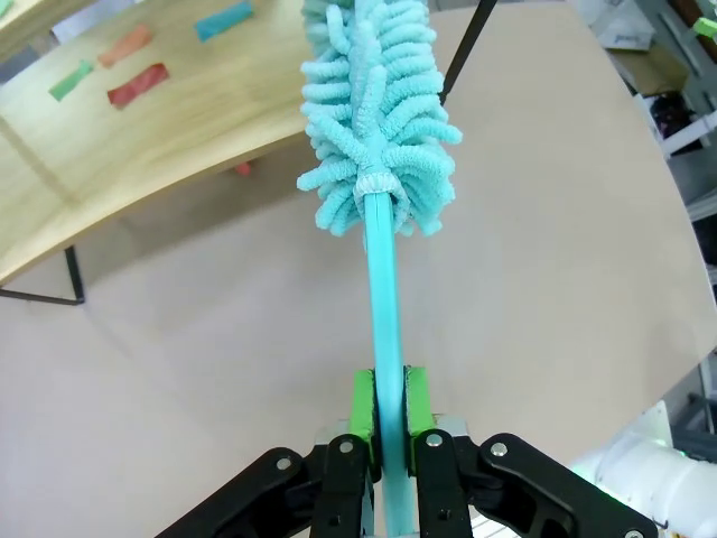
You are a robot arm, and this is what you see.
| the fluffy teal duster at x=375, y=101 camera range | 0.12 metres |
| closer one (the surface at x=626, y=109, the surface at x=426, y=293) | the surface at x=426, y=293 |
| nearest to cam (the surface at x=359, y=455|the surface at x=670, y=104) | the surface at x=359, y=455 |
